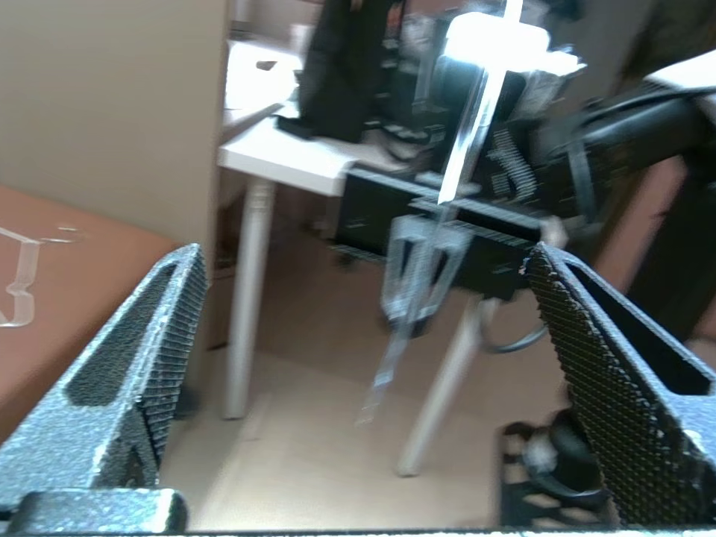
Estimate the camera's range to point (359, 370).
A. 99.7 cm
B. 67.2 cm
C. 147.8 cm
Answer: C
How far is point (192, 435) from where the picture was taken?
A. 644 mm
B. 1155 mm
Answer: B
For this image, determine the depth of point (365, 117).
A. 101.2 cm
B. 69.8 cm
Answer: A
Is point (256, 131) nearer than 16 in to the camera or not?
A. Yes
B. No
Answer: B
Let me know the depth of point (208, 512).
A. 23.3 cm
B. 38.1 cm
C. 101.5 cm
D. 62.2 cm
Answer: C
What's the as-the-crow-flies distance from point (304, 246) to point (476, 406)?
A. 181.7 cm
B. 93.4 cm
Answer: B
